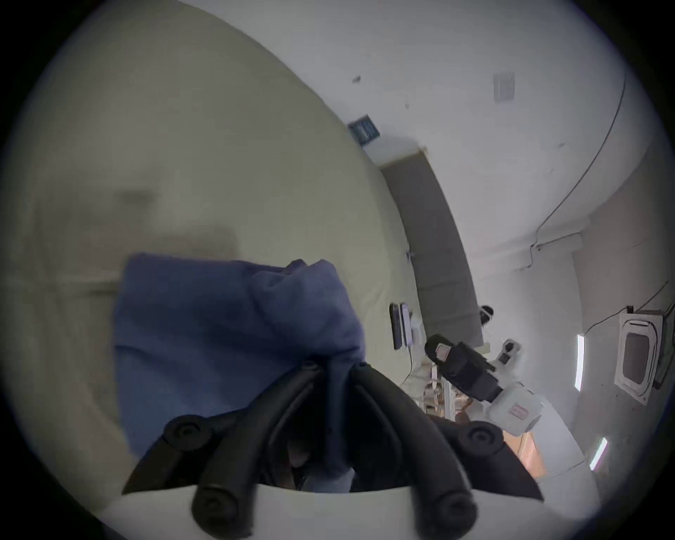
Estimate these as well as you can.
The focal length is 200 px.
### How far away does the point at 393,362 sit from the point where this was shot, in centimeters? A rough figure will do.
Roughly 55 centimeters from the viewpoint.

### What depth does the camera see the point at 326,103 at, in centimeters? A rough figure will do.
Close to 73 centimeters.

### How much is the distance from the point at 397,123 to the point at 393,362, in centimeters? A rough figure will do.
Approximately 117 centimeters.

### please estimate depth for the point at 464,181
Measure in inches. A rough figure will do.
Roughly 57 inches.

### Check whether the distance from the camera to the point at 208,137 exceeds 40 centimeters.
nope

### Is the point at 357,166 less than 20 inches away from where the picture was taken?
nope

